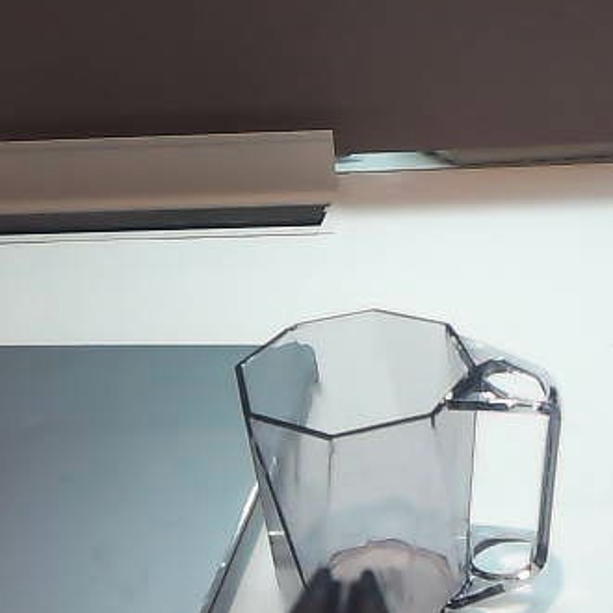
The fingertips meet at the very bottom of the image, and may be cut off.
- Relative to the hand, does the laptop at [38, 506] fall on the left or right?
- Pretty sure it's left.
- After going 76 mm forward, am I still short of the laptop at [38, 506]? (Y/N)
- Y
